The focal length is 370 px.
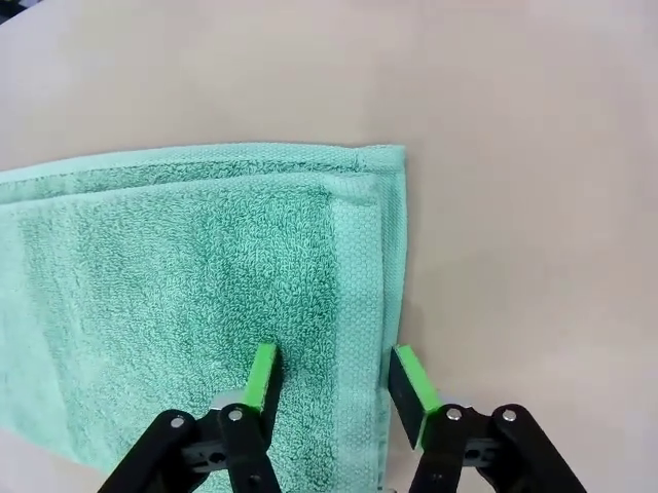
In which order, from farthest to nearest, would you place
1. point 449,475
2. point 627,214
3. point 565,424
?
1. point 565,424
2. point 627,214
3. point 449,475

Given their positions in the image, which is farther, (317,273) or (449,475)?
(317,273)

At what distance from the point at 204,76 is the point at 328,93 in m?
0.053

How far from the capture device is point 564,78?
0.120 meters

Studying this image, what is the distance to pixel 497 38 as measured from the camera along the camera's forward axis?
0.121 m

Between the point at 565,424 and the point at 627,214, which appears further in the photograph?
the point at 565,424

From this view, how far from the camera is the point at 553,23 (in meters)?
0.115

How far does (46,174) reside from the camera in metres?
0.151

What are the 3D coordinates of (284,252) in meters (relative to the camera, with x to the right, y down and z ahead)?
(-0.017, -0.001, 0.141)

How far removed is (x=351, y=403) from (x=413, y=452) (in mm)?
58

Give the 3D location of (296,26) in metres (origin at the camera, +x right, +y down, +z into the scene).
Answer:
(-0.013, -0.090, 0.128)

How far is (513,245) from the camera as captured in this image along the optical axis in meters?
0.138

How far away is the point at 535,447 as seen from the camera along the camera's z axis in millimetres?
78

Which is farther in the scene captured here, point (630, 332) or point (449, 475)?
point (630, 332)

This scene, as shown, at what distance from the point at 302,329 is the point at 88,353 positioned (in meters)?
0.119

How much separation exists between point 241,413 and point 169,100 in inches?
4.95

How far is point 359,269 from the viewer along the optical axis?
13.9 cm

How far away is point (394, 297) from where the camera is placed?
0.472 feet

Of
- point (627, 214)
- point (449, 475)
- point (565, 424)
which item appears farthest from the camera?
point (565, 424)

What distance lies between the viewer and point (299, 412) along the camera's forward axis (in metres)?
0.140

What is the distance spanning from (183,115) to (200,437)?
0.122m

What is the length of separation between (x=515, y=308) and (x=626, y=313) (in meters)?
0.065

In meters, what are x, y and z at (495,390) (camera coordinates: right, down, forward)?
(0.076, 0.063, 0.152)
